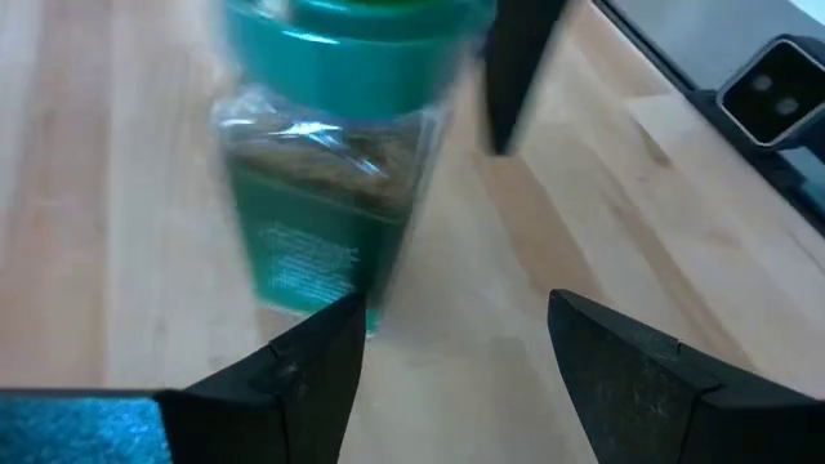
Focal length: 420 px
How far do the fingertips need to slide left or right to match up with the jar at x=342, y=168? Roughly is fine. The left/right gap between the gripper fingers and the jar at x=342, y=168 measures 1 inch to the left.
